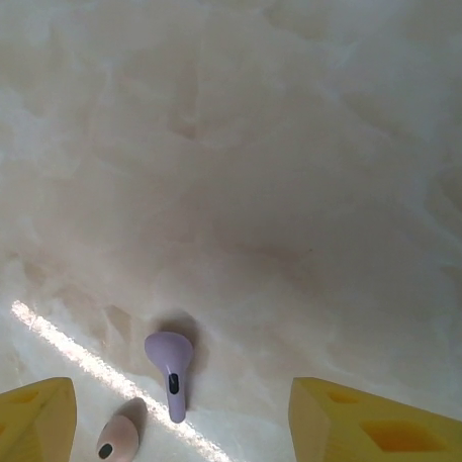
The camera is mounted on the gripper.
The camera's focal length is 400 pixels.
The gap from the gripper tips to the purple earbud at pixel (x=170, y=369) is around 3.5 cm.
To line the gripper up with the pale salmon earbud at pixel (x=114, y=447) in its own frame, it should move 2.3 cm left and 4.7 cm down.
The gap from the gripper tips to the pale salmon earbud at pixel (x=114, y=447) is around 5.7 cm.
